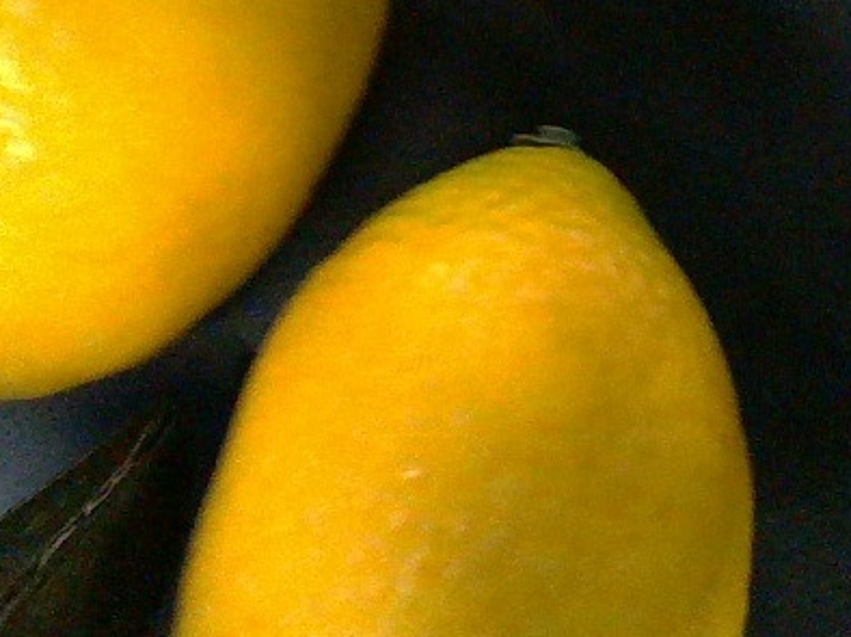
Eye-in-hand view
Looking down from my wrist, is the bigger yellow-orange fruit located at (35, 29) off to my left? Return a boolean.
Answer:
True
